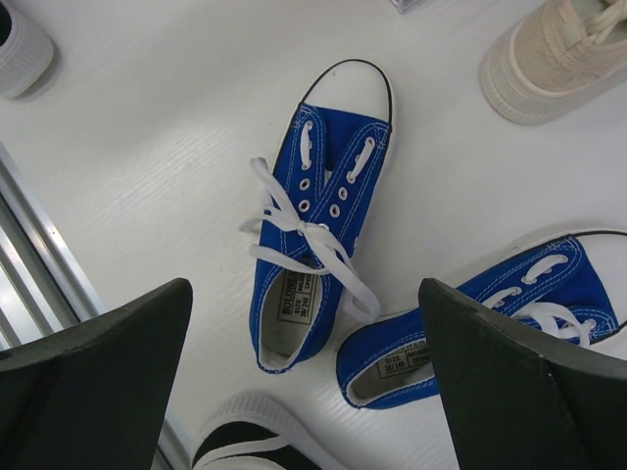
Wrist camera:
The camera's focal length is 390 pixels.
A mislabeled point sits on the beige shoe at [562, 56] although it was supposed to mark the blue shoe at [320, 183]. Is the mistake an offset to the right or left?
right
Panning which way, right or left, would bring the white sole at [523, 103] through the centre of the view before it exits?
right
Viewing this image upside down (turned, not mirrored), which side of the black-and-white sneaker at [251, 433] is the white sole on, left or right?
left
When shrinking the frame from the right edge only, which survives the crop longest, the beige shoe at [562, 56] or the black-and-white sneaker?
the black-and-white sneaker
